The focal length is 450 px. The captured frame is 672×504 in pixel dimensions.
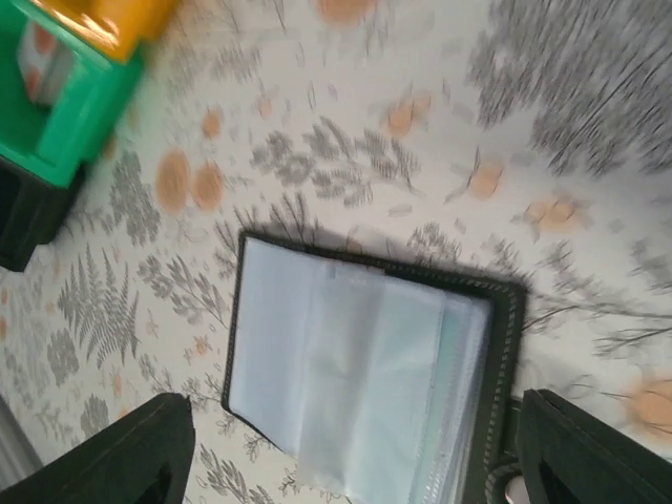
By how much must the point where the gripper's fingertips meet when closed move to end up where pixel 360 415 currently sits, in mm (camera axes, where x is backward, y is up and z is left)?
(-96, -35, -6)

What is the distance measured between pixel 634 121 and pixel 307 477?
0.635ft

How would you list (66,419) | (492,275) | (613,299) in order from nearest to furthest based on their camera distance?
(613,299)
(492,275)
(66,419)

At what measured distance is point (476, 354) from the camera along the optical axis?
6.23 inches

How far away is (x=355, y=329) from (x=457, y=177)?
0.245 feet

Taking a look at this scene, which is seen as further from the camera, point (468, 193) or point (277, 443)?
point (277, 443)

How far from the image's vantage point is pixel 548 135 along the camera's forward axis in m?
0.152

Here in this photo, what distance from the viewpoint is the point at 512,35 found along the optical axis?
6.29 inches

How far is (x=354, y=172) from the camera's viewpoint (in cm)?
20.5

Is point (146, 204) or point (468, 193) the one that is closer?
point (468, 193)

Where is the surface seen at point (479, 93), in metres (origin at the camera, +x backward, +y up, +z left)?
(-0.168, 0.059, -0.054)

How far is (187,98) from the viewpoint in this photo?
294 millimetres

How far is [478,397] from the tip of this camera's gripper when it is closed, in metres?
0.082

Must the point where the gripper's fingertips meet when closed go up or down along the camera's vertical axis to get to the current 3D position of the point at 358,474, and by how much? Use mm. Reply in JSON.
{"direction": "down", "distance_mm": 60}

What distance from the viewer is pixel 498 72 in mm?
163

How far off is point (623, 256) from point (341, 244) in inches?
4.46

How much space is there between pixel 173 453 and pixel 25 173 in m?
0.344

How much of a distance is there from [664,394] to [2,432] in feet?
2.161

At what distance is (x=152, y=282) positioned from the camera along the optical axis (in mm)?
320

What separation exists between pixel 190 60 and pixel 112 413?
0.271 meters

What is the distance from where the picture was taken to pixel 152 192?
0.321m

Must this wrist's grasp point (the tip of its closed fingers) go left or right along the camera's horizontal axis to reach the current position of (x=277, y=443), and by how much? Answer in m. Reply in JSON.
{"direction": "left", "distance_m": 0.033}

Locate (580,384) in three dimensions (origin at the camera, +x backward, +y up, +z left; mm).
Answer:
(-144, -44, -80)

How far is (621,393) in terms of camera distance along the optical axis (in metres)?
0.136

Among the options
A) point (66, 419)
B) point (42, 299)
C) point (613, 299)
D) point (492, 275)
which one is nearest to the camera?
point (613, 299)

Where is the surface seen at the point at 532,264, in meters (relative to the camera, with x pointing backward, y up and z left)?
(-0.154, -0.004, -0.069)

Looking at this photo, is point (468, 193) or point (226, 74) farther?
point (226, 74)
